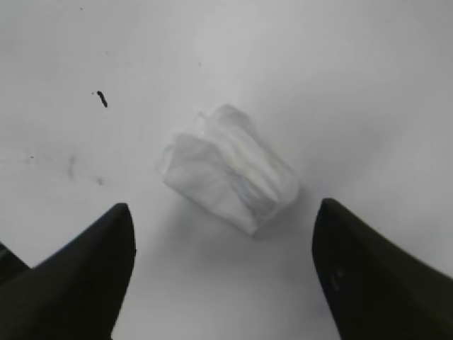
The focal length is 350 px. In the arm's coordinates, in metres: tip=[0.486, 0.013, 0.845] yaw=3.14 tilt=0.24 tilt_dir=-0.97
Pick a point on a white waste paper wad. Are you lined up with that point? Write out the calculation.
White waste paper wad: at (217, 163)
Where the gripper would land: (237, 183)
Gap right in the picture ≈ -0.011 m
Gap up in the picture ≈ 0.010 m
Picture right, in the arm's axes = (cos(yaw), sin(yaw)) = (cos(3.14), sin(3.14)) = (-1.000, 0.002)
Picture up, in the arm's axes = (-sin(yaw), cos(yaw)) = (-0.002, -1.000)
Move = gap right * picture right + gap up * picture up = -0.011 * (-1.000, 0.002) + 0.010 * (-0.002, -1.000) = (0.011, -0.010) m
Target = tip + move = (0.486, 0.013) + (0.011, -0.010) = (0.497, 0.003) m
Length of the move = sqrt(0.011^2 + (-0.010)^2) = 0.015 m
Lined up (within 0.02 m)? 0.015 < 0.02, so yes
